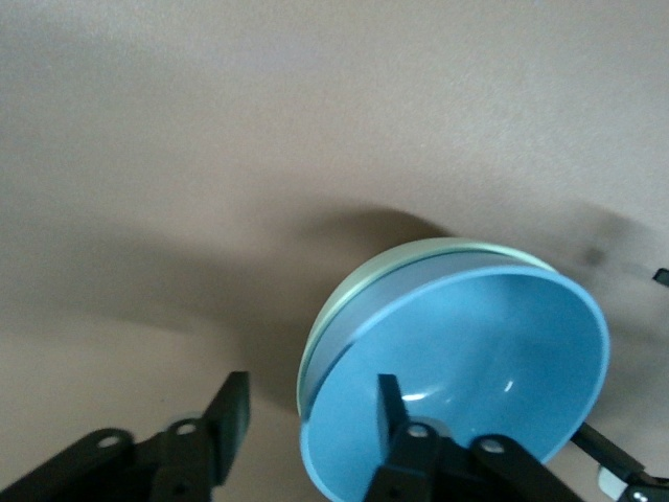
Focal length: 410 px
Is the gripper more to the left than the blue bowl seen at (x=470, y=375) is? Yes or no? Answer: yes
Ignoring left-right and up-down, how far ahead of the fingers along the tool axis is the blue bowl seen at (x=470, y=375) (centimetres)? Round it. Spell it out. Answer: six centimetres
